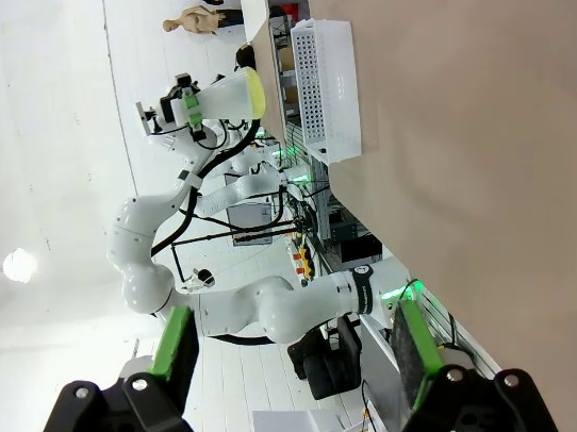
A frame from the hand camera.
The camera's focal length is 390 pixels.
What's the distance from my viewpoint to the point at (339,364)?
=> I'd estimate 2.701 m.
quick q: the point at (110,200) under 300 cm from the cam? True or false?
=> False
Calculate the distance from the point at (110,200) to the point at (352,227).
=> About 3.223 m.
